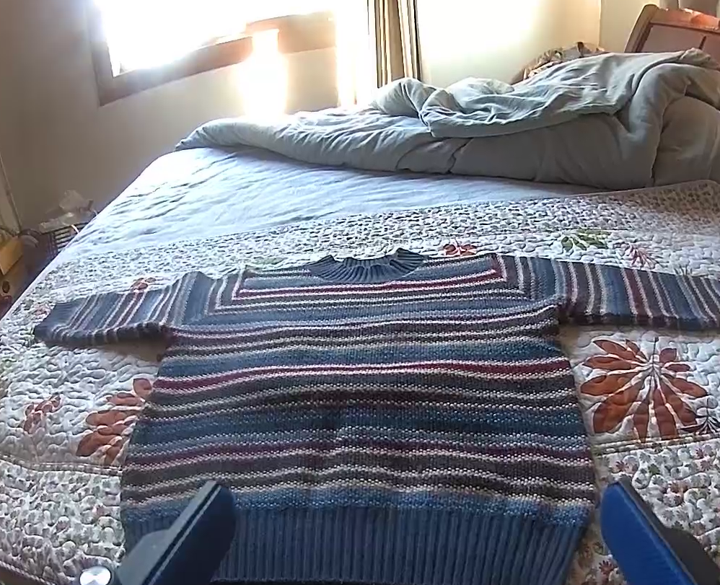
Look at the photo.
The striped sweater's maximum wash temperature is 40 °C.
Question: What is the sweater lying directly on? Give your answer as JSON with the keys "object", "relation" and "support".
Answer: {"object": "sweater", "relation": "on", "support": "quilt"}

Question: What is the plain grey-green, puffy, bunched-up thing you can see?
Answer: It is a comforter or duvet.

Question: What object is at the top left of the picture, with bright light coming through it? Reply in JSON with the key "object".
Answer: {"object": "window"}

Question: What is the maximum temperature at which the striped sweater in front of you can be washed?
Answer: The striped sweater can be washed at up to 40 °C.

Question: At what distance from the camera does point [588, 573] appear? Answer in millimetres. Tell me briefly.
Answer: Approximately 273 mm.

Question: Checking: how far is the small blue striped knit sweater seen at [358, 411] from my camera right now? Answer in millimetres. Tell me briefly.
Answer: Roughly 445 mm from the viewpoint.

